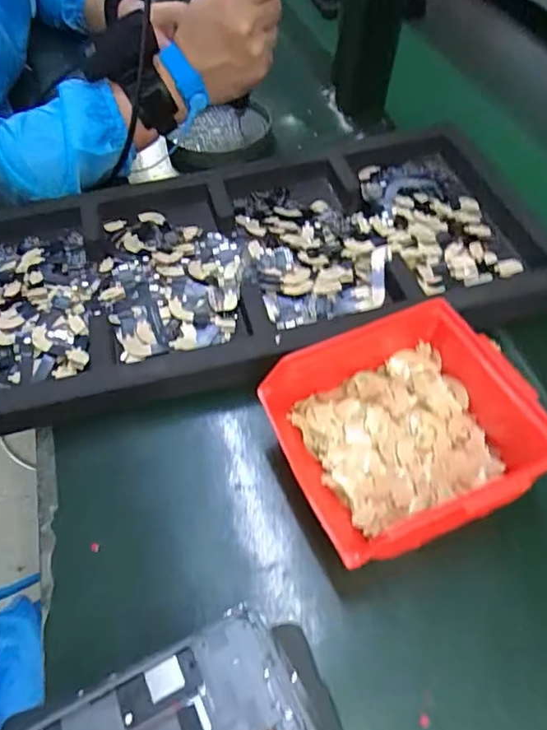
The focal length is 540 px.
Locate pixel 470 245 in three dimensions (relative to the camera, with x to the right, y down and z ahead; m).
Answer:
(0.158, -0.098, 0.446)

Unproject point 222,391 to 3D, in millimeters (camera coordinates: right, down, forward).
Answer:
(-37, 18, 385)

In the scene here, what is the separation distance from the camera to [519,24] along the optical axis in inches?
32.78

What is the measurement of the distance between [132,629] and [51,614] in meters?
0.049

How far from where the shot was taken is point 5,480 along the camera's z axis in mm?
1067

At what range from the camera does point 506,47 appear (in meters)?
0.854

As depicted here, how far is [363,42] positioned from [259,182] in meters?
0.162

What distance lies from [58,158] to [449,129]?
1.205ft

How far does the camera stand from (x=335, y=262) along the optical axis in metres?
0.440

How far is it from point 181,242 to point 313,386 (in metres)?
0.189

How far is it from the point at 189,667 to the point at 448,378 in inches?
9.17

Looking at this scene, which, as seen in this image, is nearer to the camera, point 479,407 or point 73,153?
point 479,407

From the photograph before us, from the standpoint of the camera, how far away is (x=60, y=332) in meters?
0.396

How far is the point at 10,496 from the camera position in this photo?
3.500 ft

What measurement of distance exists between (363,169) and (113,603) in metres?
0.414

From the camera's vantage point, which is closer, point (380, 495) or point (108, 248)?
point (380, 495)

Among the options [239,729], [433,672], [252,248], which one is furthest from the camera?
[252,248]

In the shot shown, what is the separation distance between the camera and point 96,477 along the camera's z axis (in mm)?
356

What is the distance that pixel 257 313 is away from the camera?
418mm

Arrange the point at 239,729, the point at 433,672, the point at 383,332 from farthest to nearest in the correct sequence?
the point at 383,332 → the point at 433,672 → the point at 239,729

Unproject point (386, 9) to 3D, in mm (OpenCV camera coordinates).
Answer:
(98, -313, 467)

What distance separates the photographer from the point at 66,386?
0.358 metres

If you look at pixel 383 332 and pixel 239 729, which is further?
pixel 383 332
